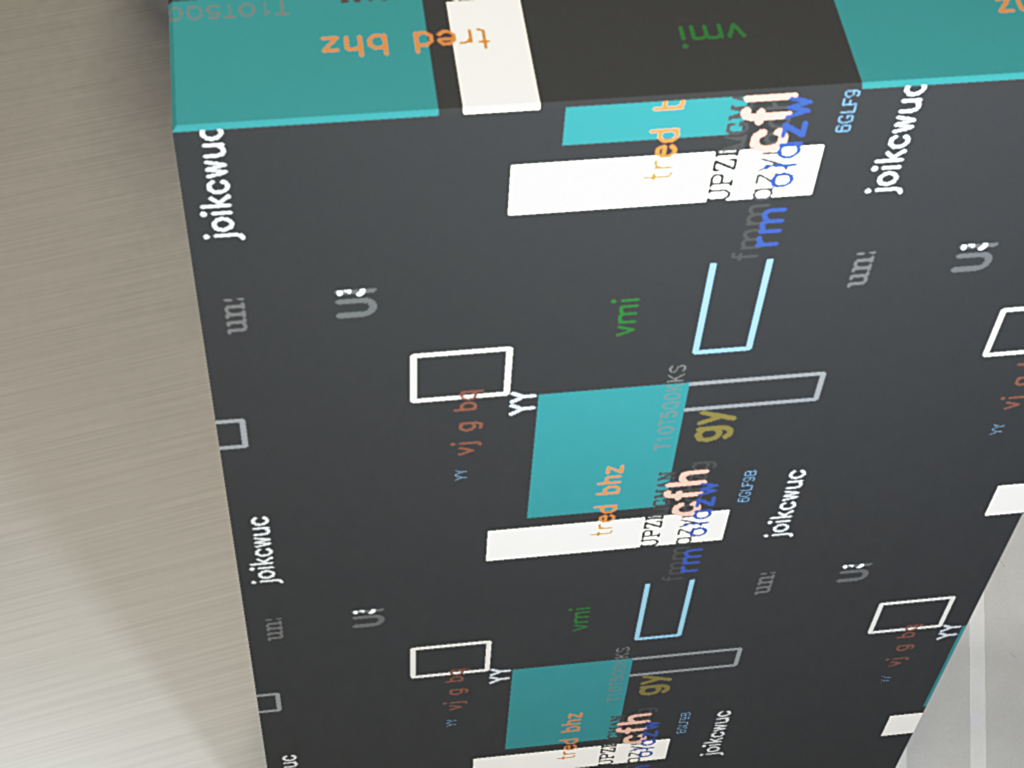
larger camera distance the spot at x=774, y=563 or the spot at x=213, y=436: spot at x=213, y=436
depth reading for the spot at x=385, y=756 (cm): 53
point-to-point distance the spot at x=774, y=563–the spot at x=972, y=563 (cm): 6
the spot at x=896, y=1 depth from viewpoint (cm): 34
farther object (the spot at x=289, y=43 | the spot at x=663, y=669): spot at x=663, y=669
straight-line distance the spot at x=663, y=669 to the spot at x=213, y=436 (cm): 22
